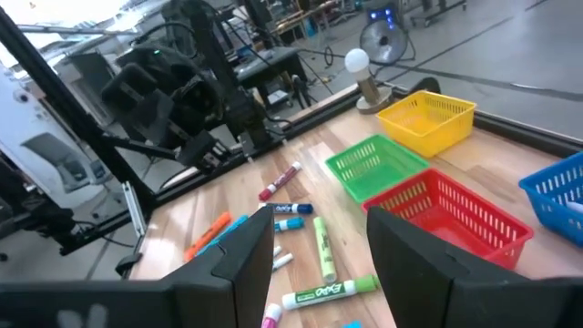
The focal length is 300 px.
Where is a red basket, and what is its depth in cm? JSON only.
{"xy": [428, 199], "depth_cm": 40.7}
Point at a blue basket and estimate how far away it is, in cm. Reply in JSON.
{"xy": [553, 186], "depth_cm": 31.8}
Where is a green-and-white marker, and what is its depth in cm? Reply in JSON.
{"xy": [322, 294], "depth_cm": 35.5}
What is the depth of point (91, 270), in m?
2.410
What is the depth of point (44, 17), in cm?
350.1
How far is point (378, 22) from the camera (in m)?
3.493
